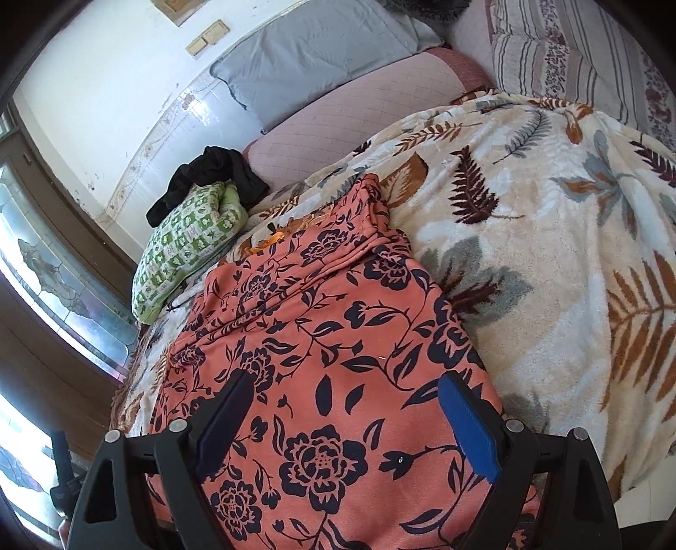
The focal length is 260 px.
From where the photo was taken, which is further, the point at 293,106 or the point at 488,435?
the point at 293,106

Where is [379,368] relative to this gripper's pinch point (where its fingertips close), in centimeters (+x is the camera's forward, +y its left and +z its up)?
(6.5, -2.7, -1.7)

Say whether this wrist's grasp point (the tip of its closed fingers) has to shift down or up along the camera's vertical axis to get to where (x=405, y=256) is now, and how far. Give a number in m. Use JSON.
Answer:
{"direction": "up", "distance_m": 0.075}

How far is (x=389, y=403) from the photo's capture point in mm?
162

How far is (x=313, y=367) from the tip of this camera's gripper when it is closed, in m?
0.105

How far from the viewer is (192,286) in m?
0.643

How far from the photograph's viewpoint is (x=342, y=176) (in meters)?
0.527

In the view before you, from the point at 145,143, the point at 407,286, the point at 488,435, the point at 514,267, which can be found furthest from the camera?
the point at 145,143

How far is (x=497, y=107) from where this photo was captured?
0.384 m

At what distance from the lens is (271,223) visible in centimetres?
53.9

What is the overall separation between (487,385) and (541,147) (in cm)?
36.0

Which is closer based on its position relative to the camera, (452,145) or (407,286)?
(407,286)

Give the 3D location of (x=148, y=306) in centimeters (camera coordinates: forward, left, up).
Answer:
(64.6, 60.6, -2.6)

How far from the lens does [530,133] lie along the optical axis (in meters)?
0.282

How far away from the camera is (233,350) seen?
29.5 centimetres

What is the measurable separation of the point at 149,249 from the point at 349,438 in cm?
79.0

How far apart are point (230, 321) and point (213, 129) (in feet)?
2.771

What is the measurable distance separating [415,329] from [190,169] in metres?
0.817

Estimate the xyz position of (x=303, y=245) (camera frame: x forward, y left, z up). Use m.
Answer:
(0.390, 0.060, 0.081)

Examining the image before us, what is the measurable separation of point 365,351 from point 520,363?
4.88 inches

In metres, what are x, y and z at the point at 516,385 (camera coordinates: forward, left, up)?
(0.133, -0.111, -0.056)

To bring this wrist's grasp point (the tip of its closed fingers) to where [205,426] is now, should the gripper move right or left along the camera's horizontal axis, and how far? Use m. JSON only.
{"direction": "left", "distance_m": 0.046}

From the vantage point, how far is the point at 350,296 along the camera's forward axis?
0.262 metres

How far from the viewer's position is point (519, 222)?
0.209 m

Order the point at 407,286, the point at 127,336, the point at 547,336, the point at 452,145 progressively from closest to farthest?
the point at 547,336 < the point at 407,286 < the point at 452,145 < the point at 127,336

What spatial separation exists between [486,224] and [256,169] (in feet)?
2.079

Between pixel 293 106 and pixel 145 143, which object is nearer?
pixel 293 106
